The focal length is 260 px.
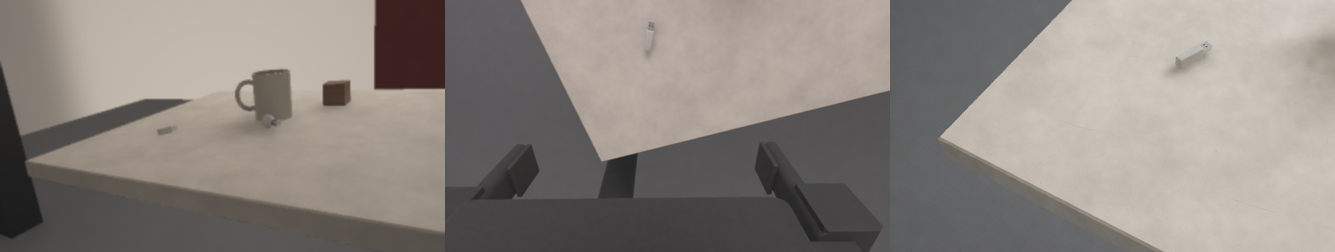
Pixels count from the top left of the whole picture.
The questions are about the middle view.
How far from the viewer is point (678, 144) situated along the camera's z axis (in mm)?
1532

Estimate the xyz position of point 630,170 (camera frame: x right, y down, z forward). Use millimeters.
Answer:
(-105, 124, 716)

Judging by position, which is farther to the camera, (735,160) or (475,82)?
(735,160)

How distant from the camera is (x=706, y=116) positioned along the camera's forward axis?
437mm

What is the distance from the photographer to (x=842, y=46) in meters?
0.387

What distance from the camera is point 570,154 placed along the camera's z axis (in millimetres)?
1535

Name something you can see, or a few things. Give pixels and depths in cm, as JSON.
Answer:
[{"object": "plug", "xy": [649, 36], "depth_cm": 35.6}]

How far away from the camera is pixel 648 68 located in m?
0.392

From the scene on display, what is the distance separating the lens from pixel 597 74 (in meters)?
0.394

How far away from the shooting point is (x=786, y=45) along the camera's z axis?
1.257ft

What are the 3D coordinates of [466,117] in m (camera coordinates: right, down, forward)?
(-1.097, -0.044, 1.391)

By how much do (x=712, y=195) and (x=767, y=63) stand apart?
4.854ft

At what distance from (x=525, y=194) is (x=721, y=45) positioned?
1.747m

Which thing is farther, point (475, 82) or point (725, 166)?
point (725, 166)

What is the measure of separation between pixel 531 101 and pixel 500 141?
0.350 m

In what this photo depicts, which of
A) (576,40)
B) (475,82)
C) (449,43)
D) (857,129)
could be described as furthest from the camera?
(857,129)

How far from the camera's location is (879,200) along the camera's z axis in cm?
184.0

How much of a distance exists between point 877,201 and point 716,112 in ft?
6.855
